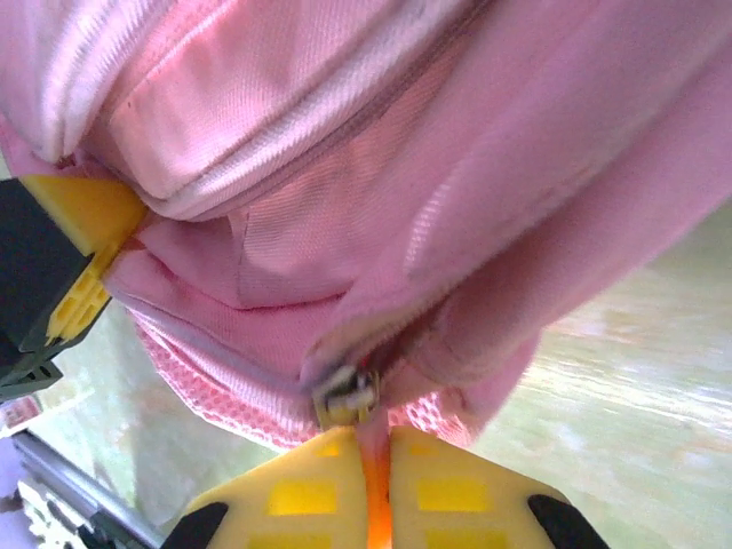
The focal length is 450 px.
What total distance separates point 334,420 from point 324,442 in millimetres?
11

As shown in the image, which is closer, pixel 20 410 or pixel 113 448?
pixel 113 448

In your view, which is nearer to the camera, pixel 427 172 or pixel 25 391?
pixel 427 172

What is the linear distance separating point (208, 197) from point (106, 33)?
4.5 centimetres

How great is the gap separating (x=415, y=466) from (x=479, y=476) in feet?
0.034

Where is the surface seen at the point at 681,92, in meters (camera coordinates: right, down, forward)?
(0.059, -0.035, 0.084)

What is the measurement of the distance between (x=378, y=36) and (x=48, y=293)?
13.5cm

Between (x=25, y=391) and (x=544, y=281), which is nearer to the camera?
(x=544, y=281)

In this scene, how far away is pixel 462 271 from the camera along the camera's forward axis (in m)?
0.090

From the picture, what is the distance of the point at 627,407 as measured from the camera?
12.5 cm

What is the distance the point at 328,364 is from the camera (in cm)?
9.5

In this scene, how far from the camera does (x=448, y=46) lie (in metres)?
0.097

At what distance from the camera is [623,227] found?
9.2 centimetres

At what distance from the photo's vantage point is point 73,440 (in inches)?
17.06

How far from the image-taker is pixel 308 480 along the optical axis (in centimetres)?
7.1

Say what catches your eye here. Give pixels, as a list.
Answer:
- bag [378, 172]

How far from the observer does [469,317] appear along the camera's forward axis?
10.1 centimetres

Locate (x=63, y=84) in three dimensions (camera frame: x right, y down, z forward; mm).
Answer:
(-84, -52, 120)
